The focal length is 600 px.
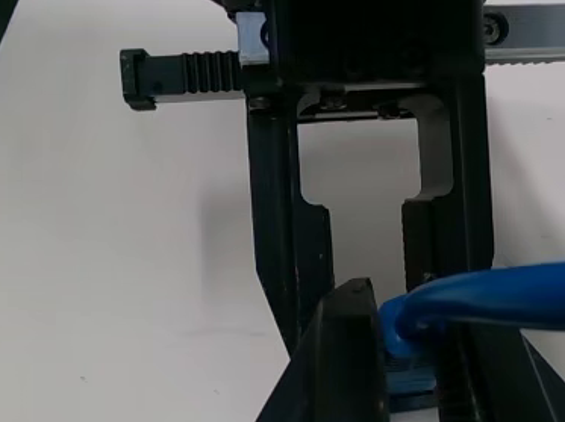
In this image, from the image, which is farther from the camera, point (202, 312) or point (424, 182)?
point (202, 312)

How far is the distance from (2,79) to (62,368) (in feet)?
0.464

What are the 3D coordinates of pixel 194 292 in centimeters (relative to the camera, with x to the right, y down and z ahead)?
(-2.7, 2.6, 19.0)

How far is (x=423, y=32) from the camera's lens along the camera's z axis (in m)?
0.107

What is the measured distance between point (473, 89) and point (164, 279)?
0.117 meters

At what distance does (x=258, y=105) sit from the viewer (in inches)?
4.75

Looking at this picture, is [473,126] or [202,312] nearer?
[473,126]

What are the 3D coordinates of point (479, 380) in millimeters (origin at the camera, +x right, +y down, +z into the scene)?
(22, 19, 65)

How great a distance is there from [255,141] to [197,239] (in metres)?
0.085

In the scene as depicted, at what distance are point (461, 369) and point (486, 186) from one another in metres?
0.060

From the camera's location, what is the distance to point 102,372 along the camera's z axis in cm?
17.4

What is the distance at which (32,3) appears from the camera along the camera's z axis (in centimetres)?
29.0

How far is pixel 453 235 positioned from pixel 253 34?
5.5 centimetres

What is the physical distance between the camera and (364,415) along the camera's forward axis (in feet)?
0.208

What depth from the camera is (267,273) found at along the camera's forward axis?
0.120m

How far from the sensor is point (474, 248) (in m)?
0.118

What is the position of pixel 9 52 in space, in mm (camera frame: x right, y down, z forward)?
(-117, -68, 272)

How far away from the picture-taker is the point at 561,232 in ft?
0.642

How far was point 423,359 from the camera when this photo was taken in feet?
0.266

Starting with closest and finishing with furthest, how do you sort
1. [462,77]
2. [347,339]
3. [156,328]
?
1. [347,339]
2. [462,77]
3. [156,328]

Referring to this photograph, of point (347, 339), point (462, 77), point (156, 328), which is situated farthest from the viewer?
point (156, 328)

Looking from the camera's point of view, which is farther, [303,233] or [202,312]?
[202,312]
